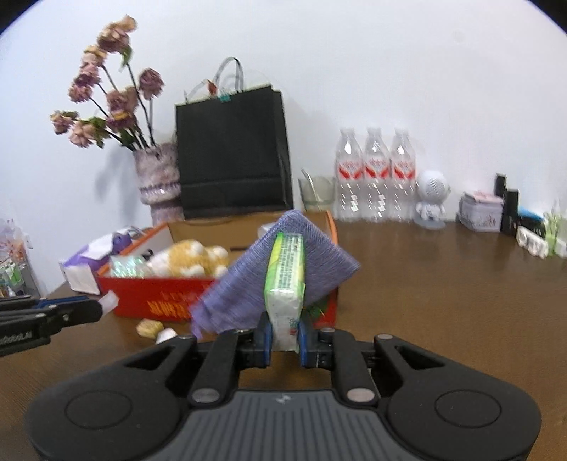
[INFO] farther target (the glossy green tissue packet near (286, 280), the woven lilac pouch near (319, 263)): the woven lilac pouch
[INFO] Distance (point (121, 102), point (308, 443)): 629 millimetres
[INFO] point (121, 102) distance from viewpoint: 412 millimetres
